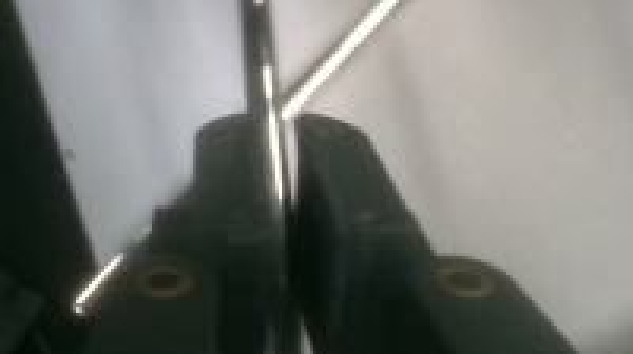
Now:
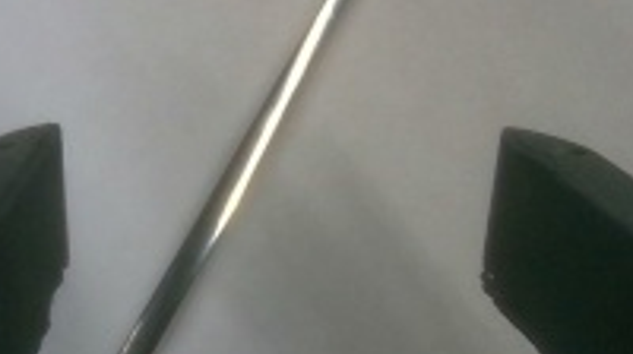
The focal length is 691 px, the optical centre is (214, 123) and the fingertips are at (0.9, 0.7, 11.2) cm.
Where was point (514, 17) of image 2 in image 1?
[555, 16]
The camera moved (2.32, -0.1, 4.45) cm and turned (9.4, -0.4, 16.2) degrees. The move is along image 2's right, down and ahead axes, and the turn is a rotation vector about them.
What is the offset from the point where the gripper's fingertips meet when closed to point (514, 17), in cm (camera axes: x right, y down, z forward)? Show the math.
Same point in image 1: (555, 16)
Lens distortion: small, but there's too little parallax to triangulate reliably
Depth by eye ≈ 14.4 cm
Right of the camera = (x - centre x) × depth / focal length = (514 - 214) × 14.4 / 691 = 6.3 cm
Down from the camera = (y - centre y) × depth / focal length = (17 - 123) × 14.4 / 691 = -2.2 cm
Offset = (right, down, depth) - fingertips = (6.3, -2.2, 14.4) - (0.9, 0.7, 11.2) = (5.4, -2.9, 3.2) cm
Would closing now pinch that exact spot? no
